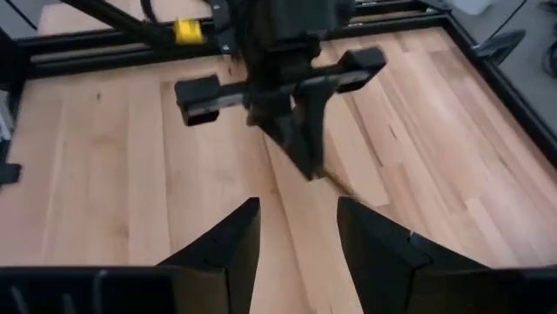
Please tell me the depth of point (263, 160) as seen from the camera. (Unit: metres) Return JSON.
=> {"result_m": 0.378}
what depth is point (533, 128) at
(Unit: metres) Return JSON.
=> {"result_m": 0.411}
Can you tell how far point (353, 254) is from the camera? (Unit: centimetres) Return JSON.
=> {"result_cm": 9.0}
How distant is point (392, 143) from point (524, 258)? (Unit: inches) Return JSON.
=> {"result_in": 7.9}
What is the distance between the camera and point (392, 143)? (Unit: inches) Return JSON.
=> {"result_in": 15.8}
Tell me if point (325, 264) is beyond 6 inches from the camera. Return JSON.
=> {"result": true}
